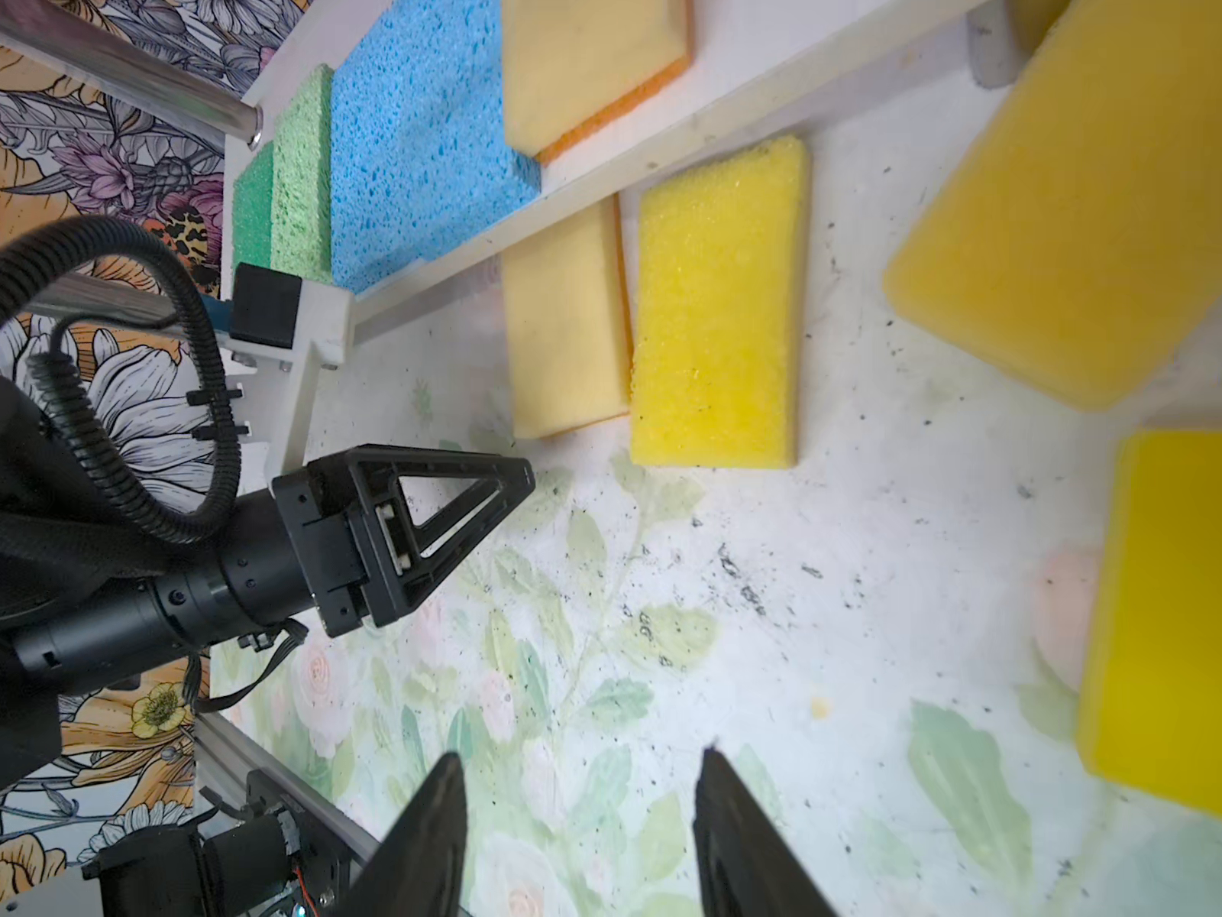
When the pale yellow sponge at [723, 221] and the golden yellow sponge at [1166, 711] are slid together sideways, which edge of the pale yellow sponge at [723, 221] makes contact, left or right? -> right
Suppose something hits the golden yellow sponge at [1166, 711] on the side next to the pale yellow sponge at [723, 221]. Does the golden yellow sponge at [1166, 711] move right or left in the image? -> right
If the camera faces along -z, as in OpenGL, which would have the smaller z coordinate, the pale yellow sponge at [723, 221] or the golden yellow sponge at [1166, 711]? -> the pale yellow sponge
Judging sizes from this photo as if everything were the same distance away, would you overestimate or underestimate the size of the golden yellow sponge at [1166, 711] relative to the pale yellow sponge at [723, 221]? -> overestimate
